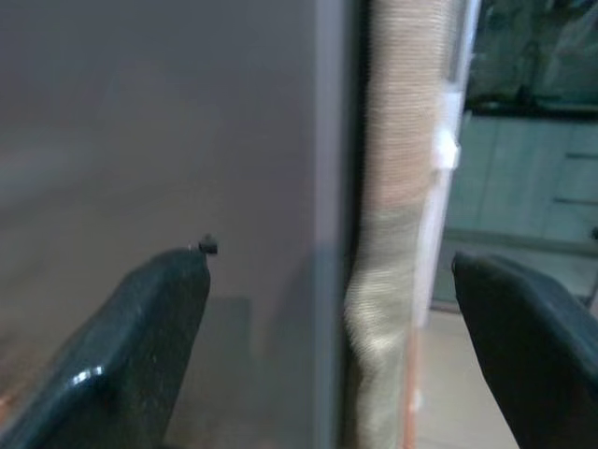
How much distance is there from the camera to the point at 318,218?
195 millimetres

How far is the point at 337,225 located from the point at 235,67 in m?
0.089

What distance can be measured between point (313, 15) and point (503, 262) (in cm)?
12.7

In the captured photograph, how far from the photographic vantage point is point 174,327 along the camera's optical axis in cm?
7.6

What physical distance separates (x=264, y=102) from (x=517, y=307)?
0.140 metres

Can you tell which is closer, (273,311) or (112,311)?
(112,311)

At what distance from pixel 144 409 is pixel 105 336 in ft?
0.050

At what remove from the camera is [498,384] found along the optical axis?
0.081 m

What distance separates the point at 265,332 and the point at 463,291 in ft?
0.555

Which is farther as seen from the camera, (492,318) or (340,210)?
(340,210)

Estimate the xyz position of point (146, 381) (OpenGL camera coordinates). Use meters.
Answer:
(-0.027, -0.026, -0.065)

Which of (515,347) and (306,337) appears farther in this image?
(306,337)

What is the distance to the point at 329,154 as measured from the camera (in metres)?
0.181

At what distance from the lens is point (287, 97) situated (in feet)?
0.569

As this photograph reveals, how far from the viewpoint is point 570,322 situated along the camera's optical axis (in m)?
0.063

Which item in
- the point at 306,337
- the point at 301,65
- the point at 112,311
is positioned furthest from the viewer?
the point at 306,337

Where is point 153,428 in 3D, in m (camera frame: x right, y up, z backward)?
(-0.027, -0.036, -0.069)

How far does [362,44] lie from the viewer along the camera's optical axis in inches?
6.49

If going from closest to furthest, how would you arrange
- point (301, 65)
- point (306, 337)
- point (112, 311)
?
point (112, 311), point (301, 65), point (306, 337)

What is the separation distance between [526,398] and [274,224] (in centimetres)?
14.9

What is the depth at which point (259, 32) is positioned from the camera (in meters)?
0.164

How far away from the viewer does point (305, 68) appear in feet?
0.544

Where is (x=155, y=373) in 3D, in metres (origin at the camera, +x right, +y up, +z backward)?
(-0.026, -0.026, -0.068)
